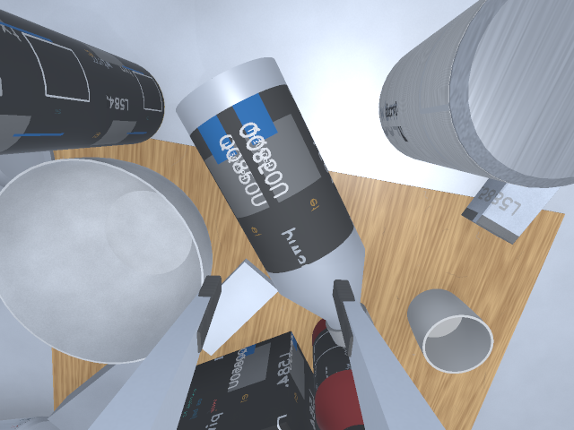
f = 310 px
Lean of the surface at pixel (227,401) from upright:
0°
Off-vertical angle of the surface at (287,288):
52°
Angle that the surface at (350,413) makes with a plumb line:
28°
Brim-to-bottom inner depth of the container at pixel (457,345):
3.4 centimeters
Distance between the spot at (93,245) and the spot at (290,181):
16.8 centimeters
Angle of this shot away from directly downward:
16°
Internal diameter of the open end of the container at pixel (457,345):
4.3 centimeters
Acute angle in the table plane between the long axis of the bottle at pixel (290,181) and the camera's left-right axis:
63°
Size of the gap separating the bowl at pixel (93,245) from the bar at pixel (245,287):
2.1 centimeters
